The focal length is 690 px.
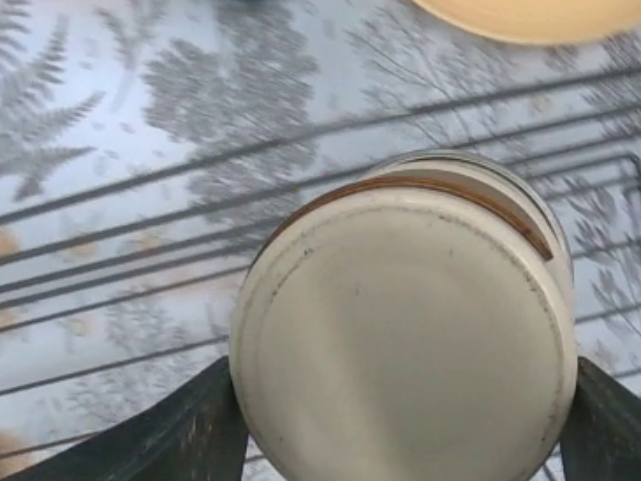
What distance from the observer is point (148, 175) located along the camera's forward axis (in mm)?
369

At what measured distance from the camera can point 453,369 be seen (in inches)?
4.74

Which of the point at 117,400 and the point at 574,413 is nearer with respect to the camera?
the point at 574,413

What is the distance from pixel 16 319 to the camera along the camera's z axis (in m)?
0.379

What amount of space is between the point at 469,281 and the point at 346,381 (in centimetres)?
3.0

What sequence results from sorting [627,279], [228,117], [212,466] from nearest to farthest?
[212,466], [627,279], [228,117]

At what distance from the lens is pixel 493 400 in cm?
11.9

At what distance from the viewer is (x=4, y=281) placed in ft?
1.246

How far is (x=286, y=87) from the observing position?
358 millimetres

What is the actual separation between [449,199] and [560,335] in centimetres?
3.0

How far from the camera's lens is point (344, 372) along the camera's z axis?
126mm

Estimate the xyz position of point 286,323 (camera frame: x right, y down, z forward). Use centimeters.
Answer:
(-0.6, 1.5, 12.8)

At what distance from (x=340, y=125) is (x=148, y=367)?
0.158 meters

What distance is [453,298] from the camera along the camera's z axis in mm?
118

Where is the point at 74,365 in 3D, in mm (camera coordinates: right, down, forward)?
(-126, 65, 374)

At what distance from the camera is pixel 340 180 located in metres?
0.354

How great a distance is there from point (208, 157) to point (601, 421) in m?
0.287

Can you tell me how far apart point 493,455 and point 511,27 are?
0.861 ft

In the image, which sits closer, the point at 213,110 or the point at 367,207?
the point at 367,207

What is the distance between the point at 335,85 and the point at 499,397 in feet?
0.852

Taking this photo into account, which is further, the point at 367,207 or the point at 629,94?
the point at 629,94

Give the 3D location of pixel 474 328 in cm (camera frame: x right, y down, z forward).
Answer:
(2.7, 1.5, 11.8)

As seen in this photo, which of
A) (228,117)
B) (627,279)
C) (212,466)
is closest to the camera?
(212,466)
